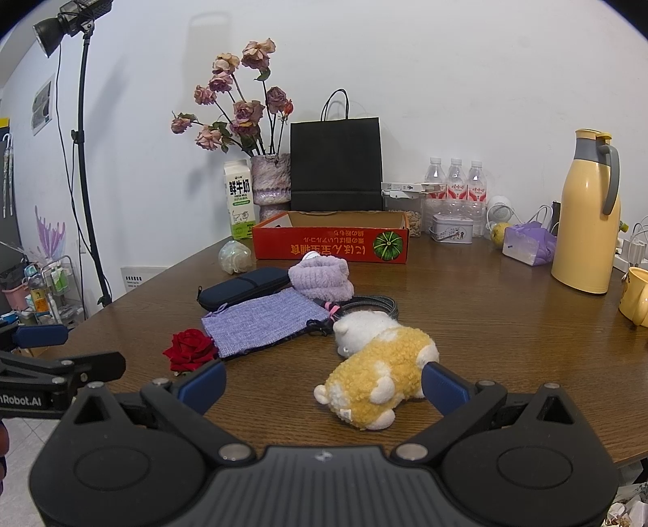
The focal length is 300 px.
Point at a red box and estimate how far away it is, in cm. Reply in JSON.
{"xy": [354, 236], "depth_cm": 58.2}
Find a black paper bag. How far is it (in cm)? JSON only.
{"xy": [336, 159], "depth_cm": 75.1}
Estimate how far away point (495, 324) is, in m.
0.353
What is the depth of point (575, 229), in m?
0.408
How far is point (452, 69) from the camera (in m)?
0.647
